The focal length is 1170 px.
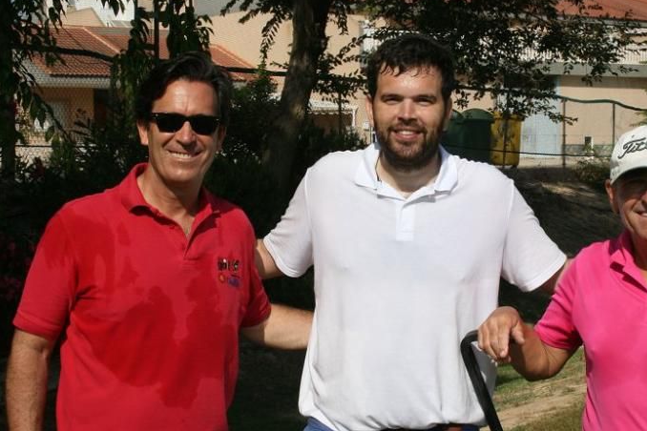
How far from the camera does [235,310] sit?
3605mm

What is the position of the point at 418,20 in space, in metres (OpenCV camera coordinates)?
(1.30, -2.68, 16.09)

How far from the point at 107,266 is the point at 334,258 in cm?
72

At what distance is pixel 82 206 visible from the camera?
3.51 metres

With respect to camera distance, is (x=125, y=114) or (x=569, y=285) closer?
(x=569, y=285)

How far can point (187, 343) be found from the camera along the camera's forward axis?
343 centimetres

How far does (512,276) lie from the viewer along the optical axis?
3.84 m

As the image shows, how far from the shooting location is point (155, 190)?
360cm

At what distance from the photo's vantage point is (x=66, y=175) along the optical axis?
35.0 ft

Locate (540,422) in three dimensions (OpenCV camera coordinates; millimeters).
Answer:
(1654, 1583, 8851)

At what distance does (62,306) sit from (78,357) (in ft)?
0.51

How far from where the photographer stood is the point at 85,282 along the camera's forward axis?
11.1ft

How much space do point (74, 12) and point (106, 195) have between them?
41.6 m

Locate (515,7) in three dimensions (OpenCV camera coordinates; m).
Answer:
(2.71, -2.95, 16.48)

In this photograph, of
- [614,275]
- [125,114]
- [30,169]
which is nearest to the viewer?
[614,275]

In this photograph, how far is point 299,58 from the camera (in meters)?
14.8

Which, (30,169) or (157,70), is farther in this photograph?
(30,169)

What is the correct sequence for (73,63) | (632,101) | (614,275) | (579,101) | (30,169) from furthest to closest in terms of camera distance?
(632,101) → (579,101) → (73,63) → (30,169) → (614,275)

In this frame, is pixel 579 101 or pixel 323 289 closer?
pixel 323 289

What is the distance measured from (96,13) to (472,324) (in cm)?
4110

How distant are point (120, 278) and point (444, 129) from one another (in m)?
1.13

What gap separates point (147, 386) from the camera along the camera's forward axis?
3.39 m

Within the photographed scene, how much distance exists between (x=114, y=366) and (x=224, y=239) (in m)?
0.54
